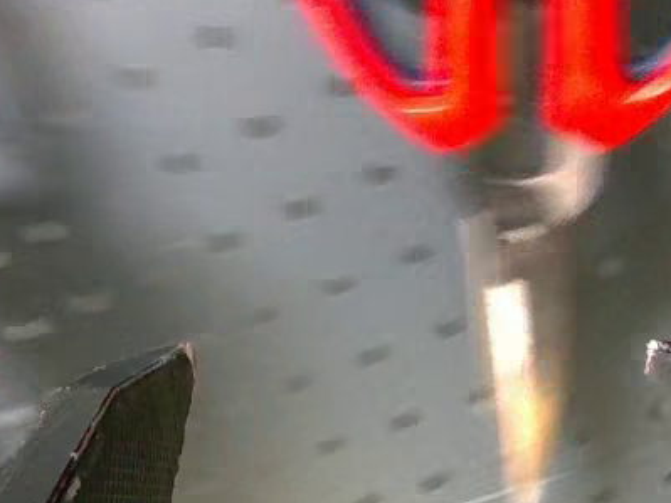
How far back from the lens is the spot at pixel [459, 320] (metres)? 0.189 metres
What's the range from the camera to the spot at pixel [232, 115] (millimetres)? 164 millimetres
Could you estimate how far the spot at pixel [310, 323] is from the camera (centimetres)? 19.0 centimetres
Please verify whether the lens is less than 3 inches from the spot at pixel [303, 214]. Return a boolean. false
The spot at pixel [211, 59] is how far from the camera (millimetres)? 160 millimetres
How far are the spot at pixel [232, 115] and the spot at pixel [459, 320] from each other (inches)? 3.3 inches
